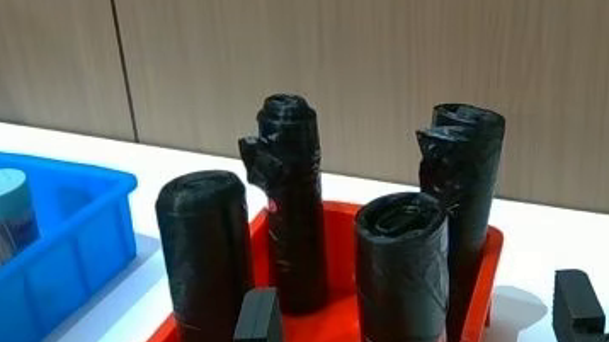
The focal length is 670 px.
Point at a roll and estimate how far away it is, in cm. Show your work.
Location: (402, 283)
Edges: (360, 317), (447, 315)
Apparent size = √((447 − 360)² + (317 − 315)²) = 87 px
True size ≈ 4.2 cm
Depth = focal length × true size / apparent size = 670 × 4.2 / 87 = 32.3 cm
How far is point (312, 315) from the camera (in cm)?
48.3
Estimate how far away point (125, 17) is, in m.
0.706
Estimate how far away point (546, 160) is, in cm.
61.9
